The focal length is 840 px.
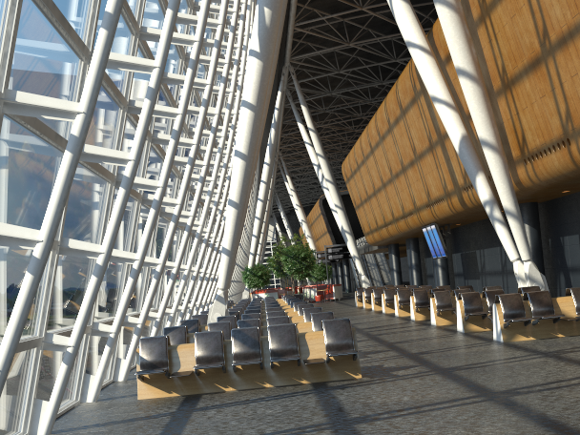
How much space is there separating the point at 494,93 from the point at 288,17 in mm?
24983

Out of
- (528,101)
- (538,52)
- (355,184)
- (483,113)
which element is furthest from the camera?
(355,184)

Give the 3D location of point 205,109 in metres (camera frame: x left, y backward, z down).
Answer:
(1.53, -15.29, -1.95)

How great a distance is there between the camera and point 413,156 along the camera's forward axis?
29953 mm

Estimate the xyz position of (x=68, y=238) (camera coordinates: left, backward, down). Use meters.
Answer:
(2.75, -10.39, 0.26)

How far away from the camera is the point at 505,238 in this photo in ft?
69.7

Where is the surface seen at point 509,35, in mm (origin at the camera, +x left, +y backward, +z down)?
(-4534, -17641, -3736)

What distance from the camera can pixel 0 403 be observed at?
8520mm

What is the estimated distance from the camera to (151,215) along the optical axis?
12.4 m

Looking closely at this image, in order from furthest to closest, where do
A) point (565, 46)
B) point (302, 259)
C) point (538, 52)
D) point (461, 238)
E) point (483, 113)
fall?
point (302, 259), point (461, 238), point (483, 113), point (538, 52), point (565, 46)

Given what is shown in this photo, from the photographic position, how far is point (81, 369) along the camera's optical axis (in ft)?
40.2

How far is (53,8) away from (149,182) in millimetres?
4599

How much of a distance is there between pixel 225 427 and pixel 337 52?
5363 centimetres

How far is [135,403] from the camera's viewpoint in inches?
453

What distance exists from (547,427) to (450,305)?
14288 mm

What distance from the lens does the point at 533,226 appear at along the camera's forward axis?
921 inches

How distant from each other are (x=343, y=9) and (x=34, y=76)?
44.3 meters

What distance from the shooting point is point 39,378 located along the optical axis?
997 centimetres

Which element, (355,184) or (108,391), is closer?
(108,391)

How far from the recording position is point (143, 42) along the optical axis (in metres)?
13.1

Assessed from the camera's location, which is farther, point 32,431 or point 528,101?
point 528,101

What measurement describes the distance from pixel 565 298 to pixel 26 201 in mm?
10871

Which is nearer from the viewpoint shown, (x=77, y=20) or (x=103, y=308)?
(x=77, y=20)
